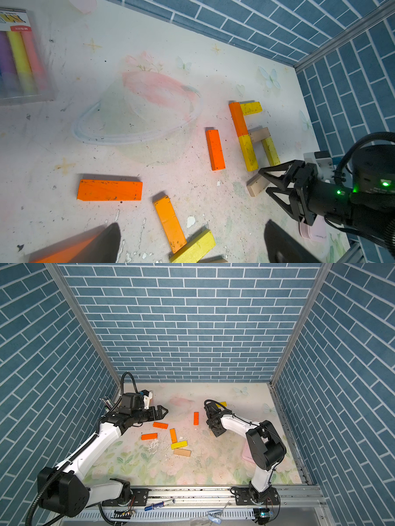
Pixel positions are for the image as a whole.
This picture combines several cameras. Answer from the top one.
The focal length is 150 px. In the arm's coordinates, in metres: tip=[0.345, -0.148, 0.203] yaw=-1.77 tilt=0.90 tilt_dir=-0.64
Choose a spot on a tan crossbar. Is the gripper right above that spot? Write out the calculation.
Tan crossbar: at (259, 135)
Where the gripper would land: (140, 203)
Offset right in the image ≈ 0.308 m
Offset up in the image ≈ 0.158 m
Image right, in the arm's axes = (cos(yaw), sin(yaw)) = (cos(-1.77), sin(-1.77)) = (-0.198, -0.980)
Image up, in the arm's axes = (-sin(yaw), cos(yaw)) = (0.980, -0.198)
Move = offset right * image right + offset up * image up = 0.308 * (-0.198, -0.980) + 0.158 * (0.980, -0.198) = (0.094, -0.333) m
Goal = tip + move = (0.345, -0.148) + (0.094, -0.333) = (0.439, -0.481) m
Length of the move = sqrt(0.094^2 + (-0.333)^2) = 0.346 m
Lined up (within 0.02 m)? 0.346 >= 0.02, so no
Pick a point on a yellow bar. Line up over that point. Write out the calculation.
Yellow bar: at (248, 152)
Where the gripper would land: (140, 203)
Offset right in the image ≈ 0.254 m
Offset up in the image ≈ 0.106 m
Image right, in the arm's axes = (cos(yaw), sin(yaw)) = (cos(-1.77), sin(-1.77)) = (-0.198, -0.980)
Image up, in the arm's axes = (-sin(yaw), cos(yaw)) = (0.980, -0.198)
Move = offset right * image right + offset up * image up = 0.254 * (-0.198, -0.980) + 0.106 * (0.980, -0.198) = (0.054, -0.270) m
Goal = tip + move = (0.345, -0.148) + (0.054, -0.270) = (0.399, -0.418) m
Length of the move = sqrt(0.054^2 + (-0.270)^2) = 0.275 m
Already lined up (within 0.02 m)? 0.275 >= 0.02, so no
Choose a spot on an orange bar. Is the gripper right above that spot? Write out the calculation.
Orange bar: at (238, 118)
Where the gripper would land: (140, 203)
Offset right in the image ≈ 0.227 m
Offset up in the image ≈ 0.190 m
Image right, in the arm's axes = (cos(yaw), sin(yaw)) = (cos(-1.77), sin(-1.77)) = (-0.198, -0.980)
Image up, in the arm's axes = (-sin(yaw), cos(yaw)) = (0.980, -0.198)
Move = offset right * image right + offset up * image up = 0.227 * (-0.198, -0.980) + 0.190 * (0.980, -0.198) = (0.141, -0.260) m
Goal = tip + move = (0.345, -0.148) + (0.141, -0.260) = (0.486, -0.408) m
Length of the move = sqrt(0.141^2 + (-0.260)^2) = 0.296 m
Lined up (within 0.02 m)? 0.296 >= 0.02, so no
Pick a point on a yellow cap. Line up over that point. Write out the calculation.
Yellow cap: at (250, 108)
Where the gripper would land: (140, 203)
Offset right in the image ≈ 0.281 m
Offset up in the image ≈ 0.232 m
Image right, in the arm's axes = (cos(yaw), sin(yaw)) = (cos(-1.77), sin(-1.77)) = (-0.198, -0.980)
Image up, in the arm's axes = (-sin(yaw), cos(yaw)) = (0.980, -0.198)
Move = offset right * image right + offset up * image up = 0.281 * (-0.198, -0.980) + 0.232 * (0.980, -0.198) = (0.172, -0.321) m
Goal = tip + move = (0.345, -0.148) + (0.172, -0.321) = (0.517, -0.469) m
Length of the move = sqrt(0.172^2 + (-0.321)^2) = 0.364 m
Already lined up (within 0.02 m)? 0.364 >= 0.02, so no
